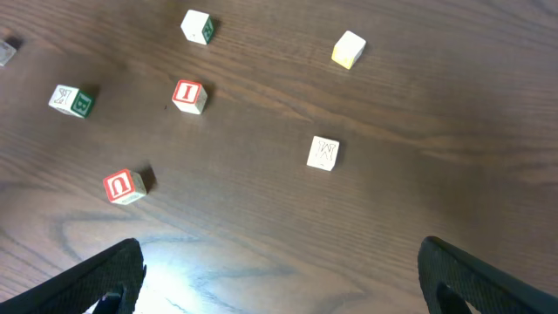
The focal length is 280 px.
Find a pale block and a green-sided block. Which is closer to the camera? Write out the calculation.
Pale block: at (324, 148), depth ≈ 32.5 cm
Green-sided block: at (82, 105), depth ≈ 36.8 cm
Comparison: 32.5 < 36.8
Closer: pale block
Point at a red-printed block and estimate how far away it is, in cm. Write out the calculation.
Location: (125, 187)
Endpoints: (117, 173), (130, 201)
Span in the image = √((130 - 117)² + (201 - 173)²) = 31 px
True span ≈ 3.7 cm
Depth = focal length · true span / span in the image = 280 · 3.7 / 31 = 33.4 cm
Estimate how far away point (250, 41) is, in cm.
40.3
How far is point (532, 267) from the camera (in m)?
0.311
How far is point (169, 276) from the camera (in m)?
0.322
